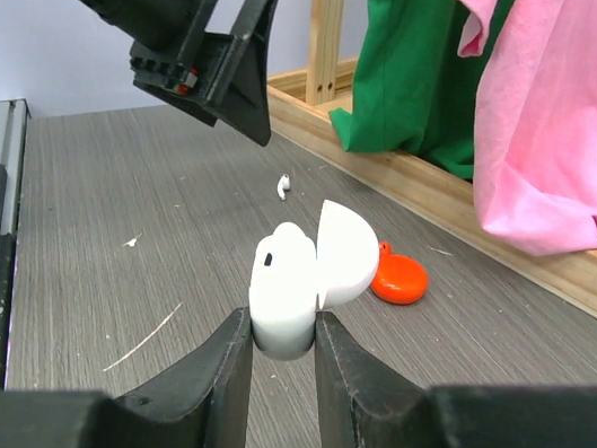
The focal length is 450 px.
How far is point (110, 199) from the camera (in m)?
0.47
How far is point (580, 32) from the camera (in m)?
0.34
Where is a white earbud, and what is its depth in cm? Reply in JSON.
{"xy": [297, 282], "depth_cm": 13.0}
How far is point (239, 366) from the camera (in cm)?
10.8
